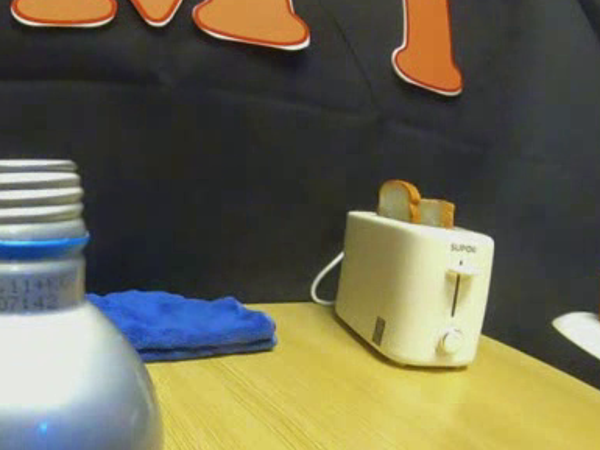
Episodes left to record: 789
[request] Please tell me the depth of the toaster located at x=412, y=285 as seen from the camera. Give it in centimeters. Digits only.
[reply] 62.0
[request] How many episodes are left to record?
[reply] There are 789 episodes left to record.
[request] Depth to the surface at x=430, y=192, please. Give it in centimeters. Digits only.
[reply] 83.8
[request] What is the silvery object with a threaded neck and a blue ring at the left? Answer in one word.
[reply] Bottle
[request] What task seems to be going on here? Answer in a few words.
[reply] Possibly making toast
[request] Which has more distance from the camera: the surface at x=310, y=3 or the blue cloth located at x=184, y=323?
[reply] surface at x=310, y=3
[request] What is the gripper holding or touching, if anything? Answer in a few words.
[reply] No gripper contact is visible
